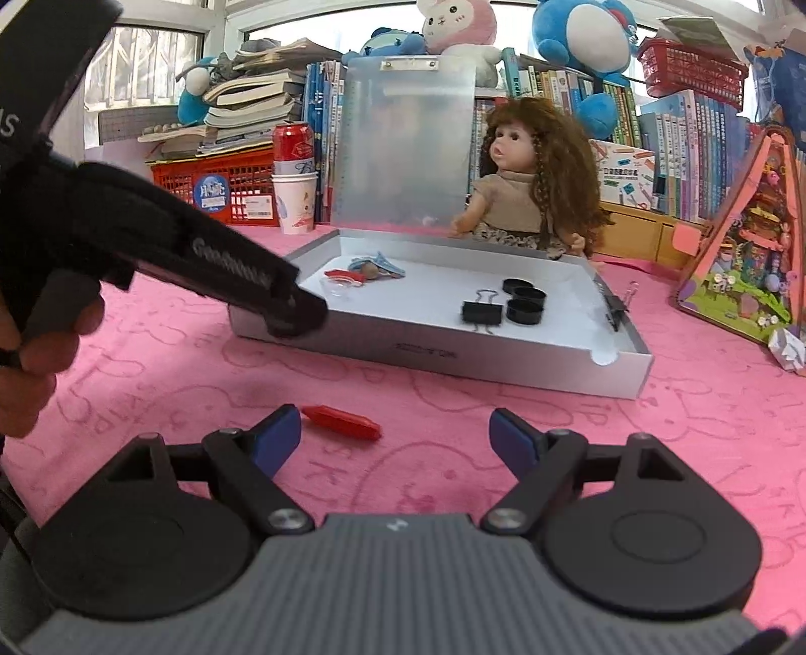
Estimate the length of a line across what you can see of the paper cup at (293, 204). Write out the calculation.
Actual span ≈ 6.3 cm
Edge pixels: (276, 205), (315, 203)
Span in pixels = √((315 - 276)² + (205 - 203)²) = 39 px
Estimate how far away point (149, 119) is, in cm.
62.7
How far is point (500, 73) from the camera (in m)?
0.524
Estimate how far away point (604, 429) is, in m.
0.192
